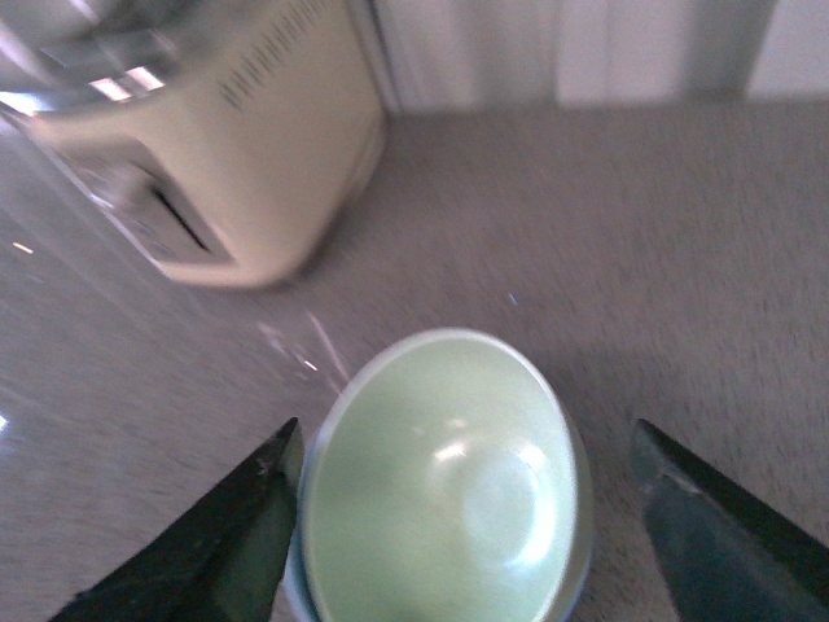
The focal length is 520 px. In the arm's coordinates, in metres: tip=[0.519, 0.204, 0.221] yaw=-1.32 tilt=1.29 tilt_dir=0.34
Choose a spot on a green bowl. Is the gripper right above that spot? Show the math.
Green bowl: pixel (447, 498)
Where the gripper would land: below the picture
Gap right in the picture ≈ -0.036 m
Gap up in the picture ≈ 0.054 m
Picture right, in the arm's axes = (cos(yaw), sin(yaw)) = (cos(-1.32), sin(-1.32)) = (0.248, -0.969)
Picture up, in the arm's axes = (-sin(yaw), cos(yaw)) = (0.969, 0.248)
Move = gap right * picture right + gap up * picture up = -0.036 * (0.248, -0.969) + 0.054 * (0.969, 0.248) = (0.043, 0.048) m
Goal = tip + move = (0.519, 0.204) + (0.043, 0.048) = (0.562, 0.252) m
Length of the move = sqrt(0.043^2 + 0.048^2) = 0.064 m
Lined up (within 0.02 m)? 0.064 >= 0.02, so no
